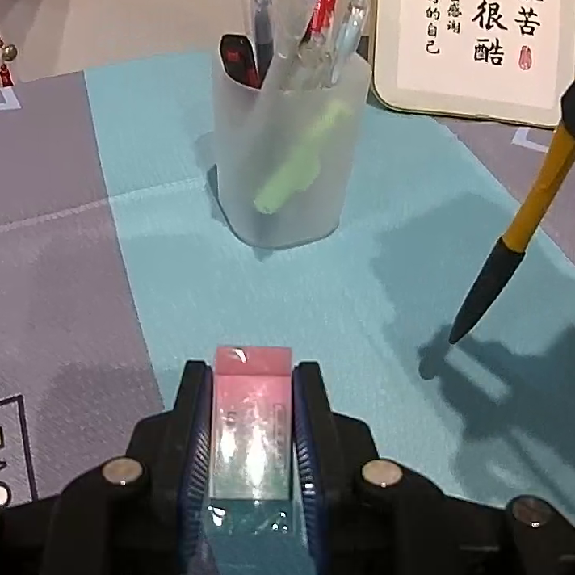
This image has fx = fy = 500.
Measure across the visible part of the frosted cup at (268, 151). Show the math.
Physical span ≈ 6.9 cm
Edges: (215, 152), (354, 151)
Span in the image = √((354 - 215)² + (152 - 151)²) = 139 px
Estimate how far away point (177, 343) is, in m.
0.22
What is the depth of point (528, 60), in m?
0.35
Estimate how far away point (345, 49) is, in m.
0.22
